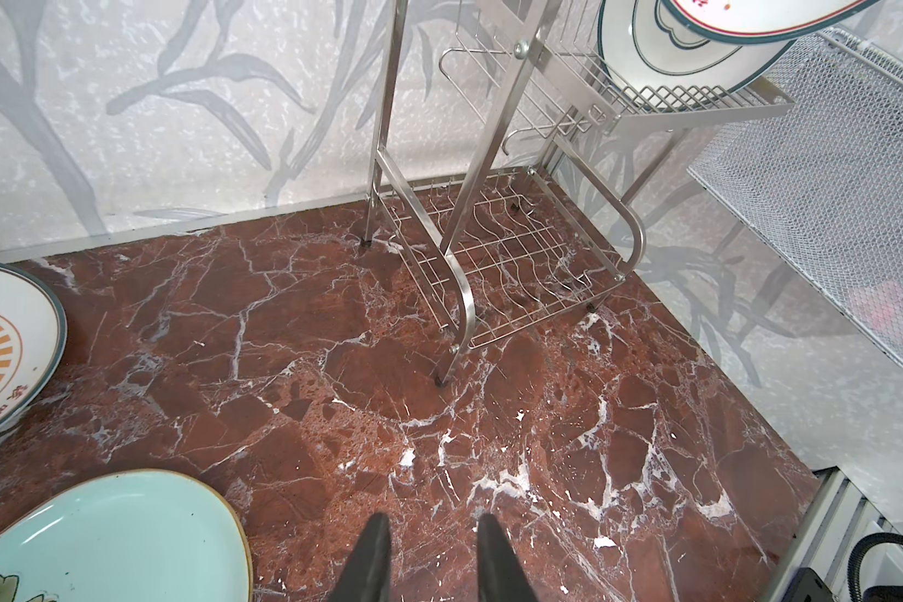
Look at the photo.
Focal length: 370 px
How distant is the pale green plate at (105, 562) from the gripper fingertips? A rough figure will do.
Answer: Approx. 35 cm
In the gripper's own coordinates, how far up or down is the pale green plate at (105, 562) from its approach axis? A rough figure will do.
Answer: Down: 20 cm
